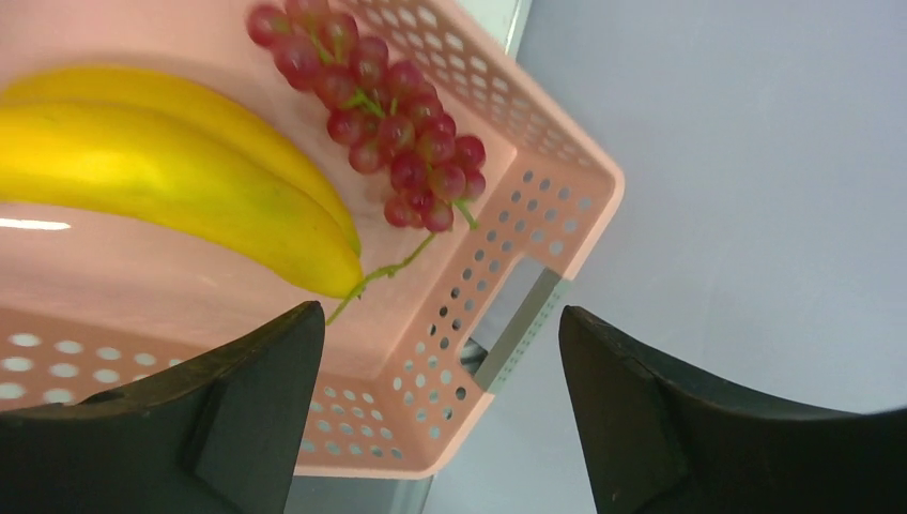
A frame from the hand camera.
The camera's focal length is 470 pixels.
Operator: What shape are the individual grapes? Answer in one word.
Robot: Round
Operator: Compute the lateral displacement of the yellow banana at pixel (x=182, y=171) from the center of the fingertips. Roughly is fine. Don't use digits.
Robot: left eight centimetres
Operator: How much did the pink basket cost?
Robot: Can't tell from the photo.
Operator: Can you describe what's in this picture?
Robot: A pink plastic basket holding yellow bananas and a bunch of red grapes sits on a pale surface, with two dark gripper fingers in the foreground.
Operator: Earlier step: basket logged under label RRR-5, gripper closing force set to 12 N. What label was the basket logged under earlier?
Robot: The basket was logged under label RRR-5.
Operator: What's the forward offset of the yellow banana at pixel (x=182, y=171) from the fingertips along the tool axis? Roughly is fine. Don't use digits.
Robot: four centimetres
